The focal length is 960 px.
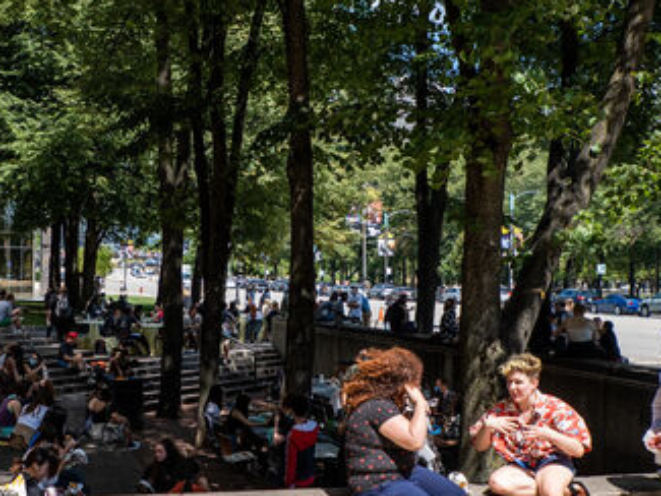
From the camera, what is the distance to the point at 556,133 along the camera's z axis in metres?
8.18

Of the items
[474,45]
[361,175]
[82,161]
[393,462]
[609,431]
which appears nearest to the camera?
[393,462]

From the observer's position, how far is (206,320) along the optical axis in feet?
47.5

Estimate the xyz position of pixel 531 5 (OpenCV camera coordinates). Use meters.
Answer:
(1.62, -1.98, 8.02)

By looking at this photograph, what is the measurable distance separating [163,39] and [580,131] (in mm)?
8268

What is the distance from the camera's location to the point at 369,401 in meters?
5.56

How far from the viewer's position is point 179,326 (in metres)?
15.9

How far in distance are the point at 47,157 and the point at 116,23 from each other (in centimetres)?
1149

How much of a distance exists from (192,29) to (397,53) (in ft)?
20.0

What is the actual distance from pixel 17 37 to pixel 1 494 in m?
29.6

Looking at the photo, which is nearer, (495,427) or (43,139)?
(495,427)

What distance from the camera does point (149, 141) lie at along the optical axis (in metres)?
14.6

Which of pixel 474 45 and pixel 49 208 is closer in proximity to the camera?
pixel 474 45

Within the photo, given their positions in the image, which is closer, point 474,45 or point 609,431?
point 474,45

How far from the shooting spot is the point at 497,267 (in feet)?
27.9

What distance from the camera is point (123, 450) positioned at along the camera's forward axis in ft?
43.0

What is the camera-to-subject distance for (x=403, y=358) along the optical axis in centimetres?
568

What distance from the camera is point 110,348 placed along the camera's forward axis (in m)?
20.2

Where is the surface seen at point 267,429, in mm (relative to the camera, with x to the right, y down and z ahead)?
(-861, 2438, 12853)

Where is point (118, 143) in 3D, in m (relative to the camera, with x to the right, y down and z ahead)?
(-6.13, -3.03, 27.24)

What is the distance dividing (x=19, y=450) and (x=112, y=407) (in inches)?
140

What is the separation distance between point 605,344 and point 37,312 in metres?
25.9

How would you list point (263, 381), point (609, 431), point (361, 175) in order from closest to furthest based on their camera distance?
point (609, 431), point (263, 381), point (361, 175)
